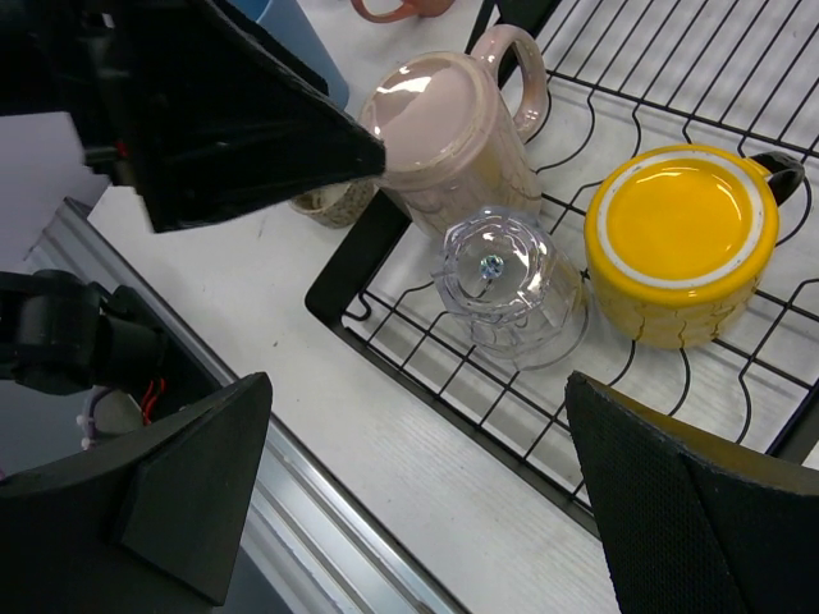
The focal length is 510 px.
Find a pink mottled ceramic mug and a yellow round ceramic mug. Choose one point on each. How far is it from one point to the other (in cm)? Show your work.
Pink mottled ceramic mug: at (444, 124), depth: about 25.7 cm
Yellow round ceramic mug: at (683, 220), depth: about 22.9 cm
Difference across the image: about 12.1 cm
Depth difference = 25.7 - 22.9 = 2.8 cm
Straight-line distance = sqrt(difference across the image^2 + depth difference^2) = sqrt(12.1^2 + 2.8^2) = 12.4 cm
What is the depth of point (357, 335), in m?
0.38
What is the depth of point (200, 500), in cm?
10.2
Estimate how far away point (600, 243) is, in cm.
24.0
